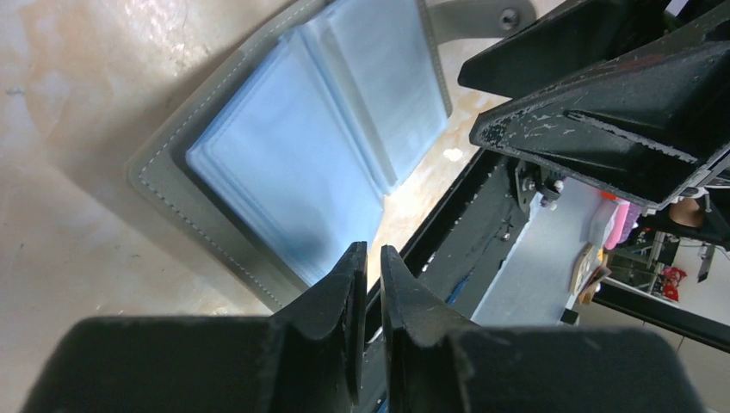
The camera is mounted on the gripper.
Depth reading at the spot at pixel x=396, y=96?
A: 284mm
B: 113mm
C: 449mm
D: 179mm

D

Can you tell how far the spot at pixel x=224, y=132 is from the camera?
A: 108mm
B: 53mm

A

What is the depth value of the spot at pixel x=428, y=83?
A: 196mm
B: 354mm

A

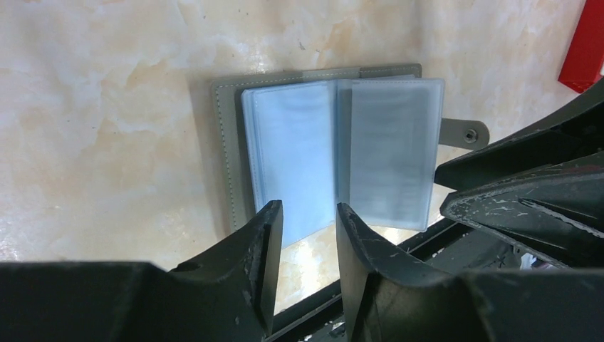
Depth reading at the spot at pixel x=58, y=187?
A: 229mm
B: 141mm
C: 372mm

B

Can you tell how far the spot at pixel x=404, y=239 is from the camera?
A: 478mm
B: 279mm

B

What is the depth value of the spot at pixel x=576, y=108?
A: 340mm
B: 159mm

B

